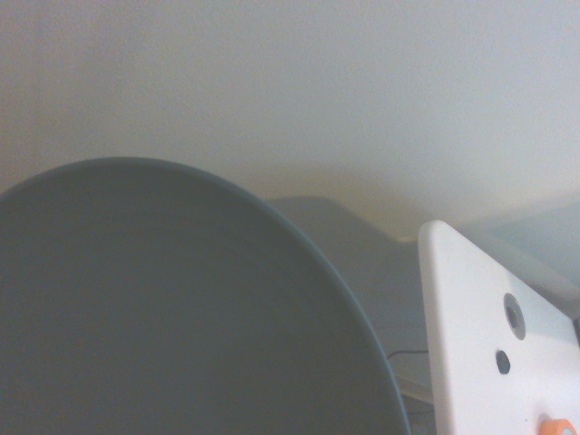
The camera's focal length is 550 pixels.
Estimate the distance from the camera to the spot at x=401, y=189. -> 76.6 centimeters.
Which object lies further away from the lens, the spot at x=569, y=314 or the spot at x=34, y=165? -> The spot at x=569, y=314.
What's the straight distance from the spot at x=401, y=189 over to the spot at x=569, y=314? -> 62.9 centimeters.
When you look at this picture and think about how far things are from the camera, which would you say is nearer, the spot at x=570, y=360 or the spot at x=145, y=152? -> The spot at x=145, y=152.
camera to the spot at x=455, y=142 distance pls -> 67.7 centimeters.
